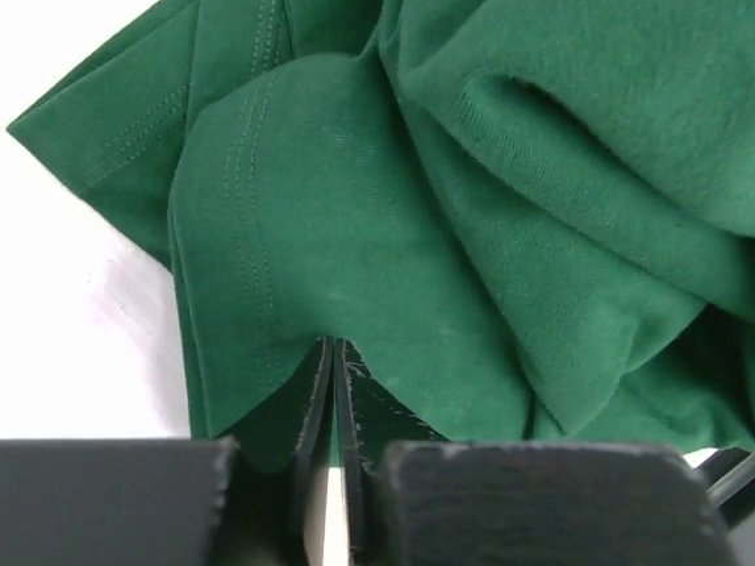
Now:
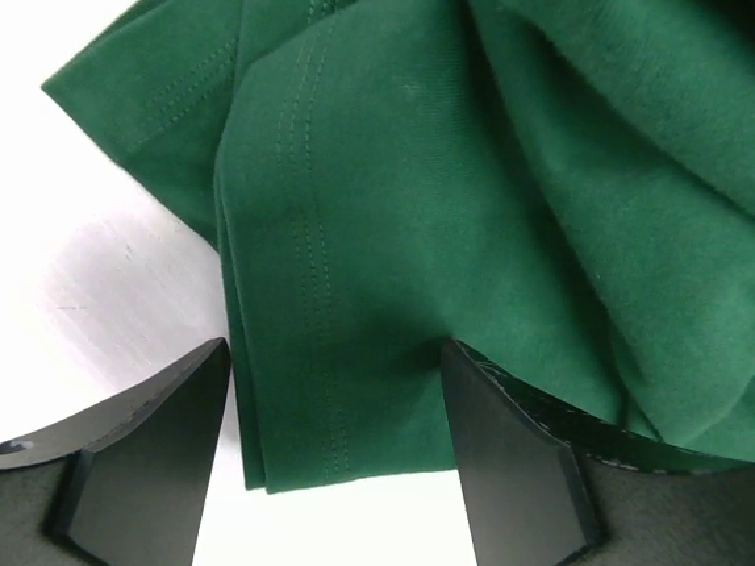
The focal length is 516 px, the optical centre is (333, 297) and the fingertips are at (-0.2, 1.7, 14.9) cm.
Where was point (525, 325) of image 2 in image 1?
[446, 334]
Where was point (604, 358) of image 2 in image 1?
[512, 360]
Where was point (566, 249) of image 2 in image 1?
[475, 273]
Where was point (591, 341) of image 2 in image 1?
[504, 350]
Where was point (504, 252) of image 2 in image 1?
[426, 272]
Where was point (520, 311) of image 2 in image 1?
[441, 322]
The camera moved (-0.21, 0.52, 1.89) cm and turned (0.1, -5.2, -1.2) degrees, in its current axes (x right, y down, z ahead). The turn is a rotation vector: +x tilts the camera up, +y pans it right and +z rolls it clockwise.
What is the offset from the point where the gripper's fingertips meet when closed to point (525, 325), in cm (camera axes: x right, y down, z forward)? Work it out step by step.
In image 1: (446, 334)
Lens distortion: small
Corrected for the turn = (446, 334) rotated by (-0.1, 5.2, 1.2) degrees = (495, 339)
Parallax in x = 495 − 525 = -30 px
Pixels from centre = 495 − 333 = 162 px
Depth = (focal length × move right − pixels from centre × move ahead) / parallax = (516 × (-0.21) − 162 × 1.89) / (-30) = (-108.36 − 306.18) / (-30) = -414.54 / (-30) = 13.8 cm
Right of the camera = (x − centre x) × depth / focal length = (525 − 333) × 13.8 / 516 = 5.1 cm
Down from the camera = (y − centre y) × depth / focal length = (325 − 297) × 13.8 / 516 = 0.7 cm
From the fingertips = (right, down, depth) − fingertips = (5.1, 0.7, 13.8) − (-0.2, 1.7, 14.9) = (5.3, -1.0, -1.1) cm
Between the fingers? no
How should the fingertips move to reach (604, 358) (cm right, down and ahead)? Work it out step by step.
In image 1: (512, 360)
Lens distortion: small
Corrected for the turn = (512, 360) rotated by (-0.1, 5.2, 1.2) degrees = (565, 368)
Parallax in x = 565 − 604 = -39 px
Pixels from centre = 565 − 333 = 232 px
Depth = (focal length × move right − pixels from centre × move ahead) / parallax = (516 × (-0.21) − 232 × 1.89) / (-39) = (-108.36 − 438.48) / (-39) = -546.84 / (-39) = 14.0 cm
Right of the camera ≈ 7.5 cm
Down from the camera ≈ 1.7 cm
From the fingertips = (right, down, depth) − fingertips = (7.5, 1.7, 14.0) − (-0.2, 1.7, 14.9) = (7.7, 0.0, -0.9) cm
Between the fingers? no
